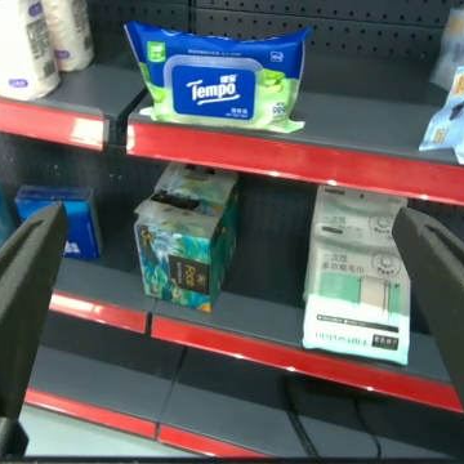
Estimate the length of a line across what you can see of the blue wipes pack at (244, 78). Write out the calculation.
Actual span ≈ 17.7 cm
Endpoints: (144, 74), (299, 81)
Apparent span = √((299 - 144)² + (81 - 74)²) = 155 px
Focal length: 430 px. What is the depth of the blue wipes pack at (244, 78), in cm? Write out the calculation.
Distance = focal length × actual span / apparent span = 430 × 17.7 / 155 = 49.1 cm
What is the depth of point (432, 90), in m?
0.594
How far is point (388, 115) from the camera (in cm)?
54.1
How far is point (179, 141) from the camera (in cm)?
51.6
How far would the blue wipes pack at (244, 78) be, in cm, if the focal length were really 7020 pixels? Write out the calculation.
Distance = focal length × actual span / apparent span = 7020 × 17.7 / 155 = 801.6 cm
